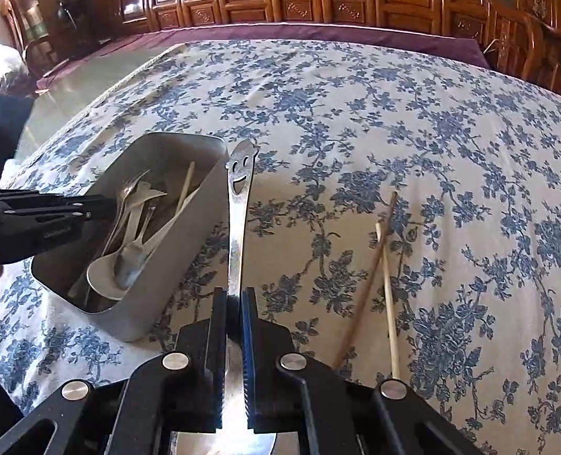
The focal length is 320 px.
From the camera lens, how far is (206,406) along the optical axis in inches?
2.65

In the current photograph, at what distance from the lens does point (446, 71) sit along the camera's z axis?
19.91 inches

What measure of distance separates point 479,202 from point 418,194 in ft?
0.239

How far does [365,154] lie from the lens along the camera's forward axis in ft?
1.170

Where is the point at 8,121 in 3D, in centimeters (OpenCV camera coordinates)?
(-15.4, -6.2, 12.8)

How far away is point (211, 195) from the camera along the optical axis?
28.4 centimetres

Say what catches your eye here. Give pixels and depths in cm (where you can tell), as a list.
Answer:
- steel spoon (235, 233)
- tray (157, 311): 24.0 cm

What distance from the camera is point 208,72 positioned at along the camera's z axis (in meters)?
0.567

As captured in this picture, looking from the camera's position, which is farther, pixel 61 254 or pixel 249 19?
pixel 249 19

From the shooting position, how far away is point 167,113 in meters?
0.467

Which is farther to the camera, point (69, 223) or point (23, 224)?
point (69, 223)

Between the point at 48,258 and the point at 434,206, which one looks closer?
the point at 48,258

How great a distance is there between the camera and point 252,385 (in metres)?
0.074

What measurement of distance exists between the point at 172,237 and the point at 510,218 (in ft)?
1.091

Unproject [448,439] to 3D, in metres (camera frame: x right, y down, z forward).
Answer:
(0.040, 0.047, 0.053)

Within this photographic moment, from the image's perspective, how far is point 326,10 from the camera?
108.3 centimetres

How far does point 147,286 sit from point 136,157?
0.178 metres

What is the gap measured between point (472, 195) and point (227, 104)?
363 mm
